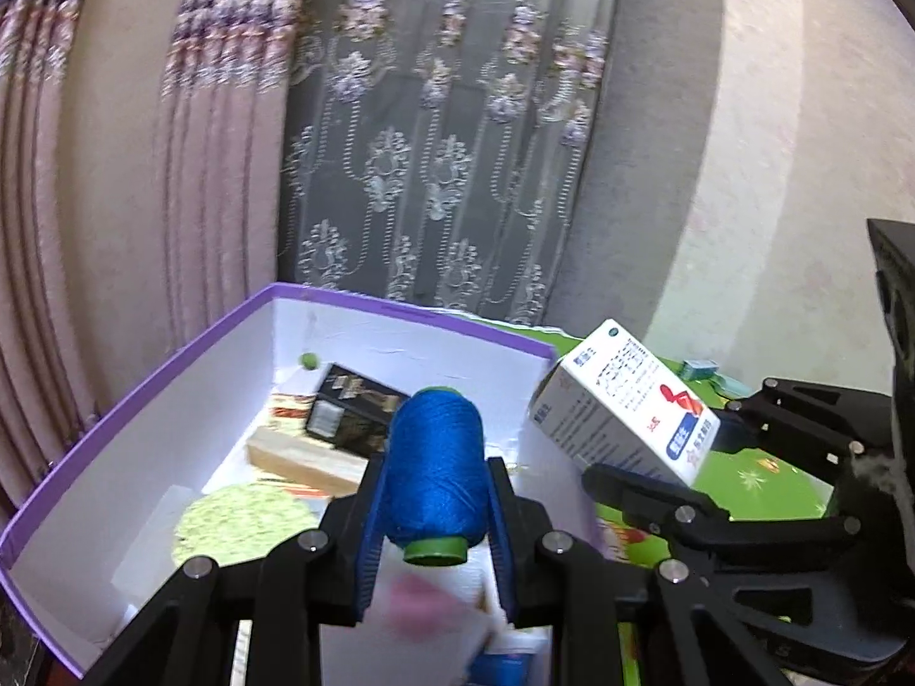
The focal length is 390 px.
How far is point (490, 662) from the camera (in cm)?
17.4
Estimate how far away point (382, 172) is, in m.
0.87
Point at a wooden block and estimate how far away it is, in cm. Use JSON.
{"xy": [306, 462], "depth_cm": 24.1}
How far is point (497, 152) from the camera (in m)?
0.80
